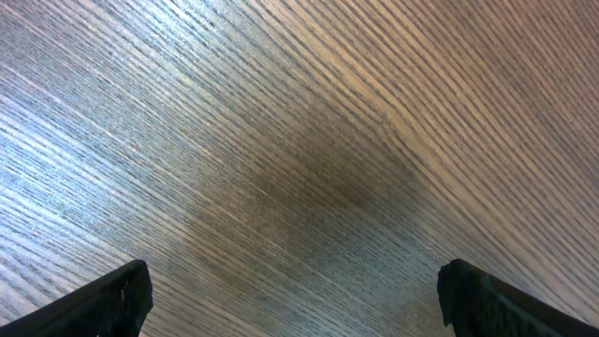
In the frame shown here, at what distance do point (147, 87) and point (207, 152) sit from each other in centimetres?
3.0

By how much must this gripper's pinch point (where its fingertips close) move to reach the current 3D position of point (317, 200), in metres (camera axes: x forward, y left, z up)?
(0.023, -0.007, 0.021)

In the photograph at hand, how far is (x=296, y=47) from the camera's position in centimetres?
10.6

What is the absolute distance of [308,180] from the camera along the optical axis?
116 mm

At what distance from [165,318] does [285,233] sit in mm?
60

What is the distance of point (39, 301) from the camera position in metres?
0.114

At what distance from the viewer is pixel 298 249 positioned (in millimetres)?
121

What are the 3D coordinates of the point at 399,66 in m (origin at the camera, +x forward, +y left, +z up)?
(0.112, -0.036, 0.038)

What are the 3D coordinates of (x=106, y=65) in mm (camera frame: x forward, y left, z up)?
(101, 65, 35)

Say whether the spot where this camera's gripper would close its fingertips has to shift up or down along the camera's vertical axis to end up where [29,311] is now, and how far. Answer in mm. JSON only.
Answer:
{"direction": "down", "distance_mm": 20}

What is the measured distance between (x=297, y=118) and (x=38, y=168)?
0.302 feet

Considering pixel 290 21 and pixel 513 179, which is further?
pixel 513 179

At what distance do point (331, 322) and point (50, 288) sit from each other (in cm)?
11.1

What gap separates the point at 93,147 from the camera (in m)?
0.105

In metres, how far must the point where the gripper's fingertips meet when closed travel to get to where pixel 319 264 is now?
0.030

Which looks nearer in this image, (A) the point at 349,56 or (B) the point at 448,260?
(A) the point at 349,56

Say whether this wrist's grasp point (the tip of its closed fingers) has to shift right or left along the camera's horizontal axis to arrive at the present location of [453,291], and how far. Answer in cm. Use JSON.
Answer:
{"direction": "right", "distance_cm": 4.7}

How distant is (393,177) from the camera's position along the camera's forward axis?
0.394 feet

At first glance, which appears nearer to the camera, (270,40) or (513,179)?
(270,40)

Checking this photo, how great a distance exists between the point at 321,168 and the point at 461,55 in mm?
68

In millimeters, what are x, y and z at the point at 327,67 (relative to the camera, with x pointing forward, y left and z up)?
(109, -9, 36)

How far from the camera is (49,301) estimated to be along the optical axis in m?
0.115

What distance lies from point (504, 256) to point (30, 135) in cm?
19.2

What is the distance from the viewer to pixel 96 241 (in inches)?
4.41

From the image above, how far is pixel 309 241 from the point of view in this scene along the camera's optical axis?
4.78 inches
